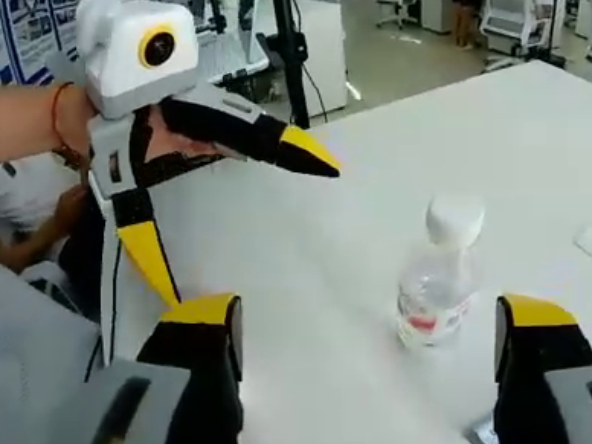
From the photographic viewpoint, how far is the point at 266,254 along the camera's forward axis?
393 mm

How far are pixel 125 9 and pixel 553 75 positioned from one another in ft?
3.178

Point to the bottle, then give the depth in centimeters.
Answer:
[437,281], 18.1 centimeters

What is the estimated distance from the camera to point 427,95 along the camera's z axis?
60.7 cm

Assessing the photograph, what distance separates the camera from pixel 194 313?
0.100m

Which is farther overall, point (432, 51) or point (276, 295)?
point (432, 51)

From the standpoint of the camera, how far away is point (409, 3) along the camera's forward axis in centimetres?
353.3

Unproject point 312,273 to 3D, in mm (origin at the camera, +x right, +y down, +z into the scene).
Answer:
(17, 59, 360)

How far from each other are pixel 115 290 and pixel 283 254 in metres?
0.241

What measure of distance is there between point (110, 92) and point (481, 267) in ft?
1.218

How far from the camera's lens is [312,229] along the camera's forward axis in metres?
0.406

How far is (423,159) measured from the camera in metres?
0.461

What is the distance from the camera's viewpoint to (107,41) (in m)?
0.140

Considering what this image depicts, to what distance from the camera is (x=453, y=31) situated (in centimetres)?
314.5

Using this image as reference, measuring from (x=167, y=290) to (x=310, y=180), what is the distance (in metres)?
0.325

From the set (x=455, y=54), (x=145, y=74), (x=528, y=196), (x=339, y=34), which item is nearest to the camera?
(x=145, y=74)

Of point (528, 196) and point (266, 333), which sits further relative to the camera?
point (528, 196)

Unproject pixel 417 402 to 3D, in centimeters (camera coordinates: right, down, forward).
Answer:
(9.4, 16.5, 23.8)
